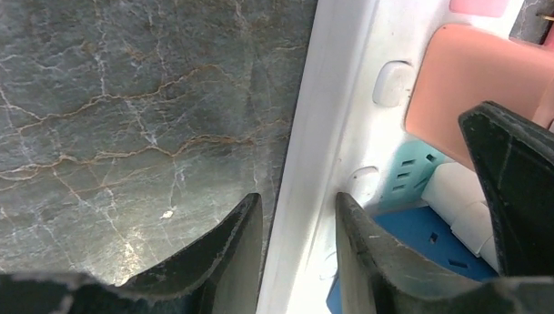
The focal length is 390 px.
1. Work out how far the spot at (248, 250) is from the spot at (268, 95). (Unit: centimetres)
It comes to 6.1 centimetres.
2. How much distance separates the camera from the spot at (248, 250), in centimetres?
Looks like 10.8 centimetres.
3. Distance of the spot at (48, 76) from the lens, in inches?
Looks like 4.2 inches.
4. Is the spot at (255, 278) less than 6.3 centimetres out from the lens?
No.
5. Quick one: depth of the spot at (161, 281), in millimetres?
I'd say 73 millimetres.
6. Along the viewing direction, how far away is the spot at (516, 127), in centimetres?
It's 9.4 centimetres away.
